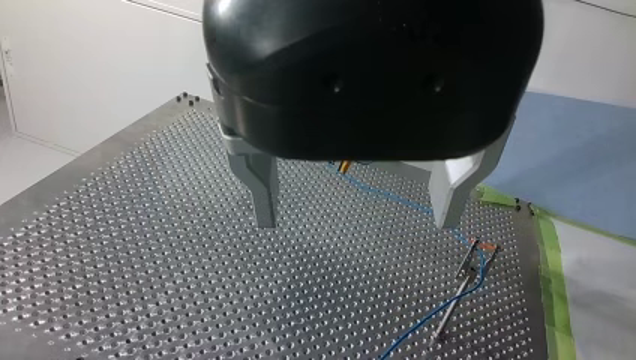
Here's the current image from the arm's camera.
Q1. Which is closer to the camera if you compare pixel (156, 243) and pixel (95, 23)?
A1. Pretty sure it's pixel (156, 243).

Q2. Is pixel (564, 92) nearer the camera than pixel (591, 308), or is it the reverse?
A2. It looks like pixel (591, 308) is nearer.

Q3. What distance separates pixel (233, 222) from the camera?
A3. That's 71.9 cm.

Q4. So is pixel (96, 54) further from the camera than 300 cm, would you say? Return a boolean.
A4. False

